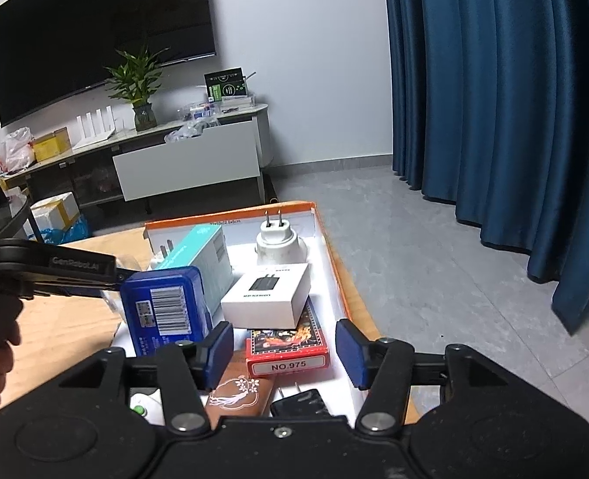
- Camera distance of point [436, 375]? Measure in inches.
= 3.2
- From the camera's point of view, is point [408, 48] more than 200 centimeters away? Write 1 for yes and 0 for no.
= 0
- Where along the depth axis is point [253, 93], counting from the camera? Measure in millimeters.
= 1538
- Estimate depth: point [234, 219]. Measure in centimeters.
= 39.7
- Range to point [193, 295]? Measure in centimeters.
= 21.9
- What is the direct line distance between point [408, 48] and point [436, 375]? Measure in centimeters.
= 150.6
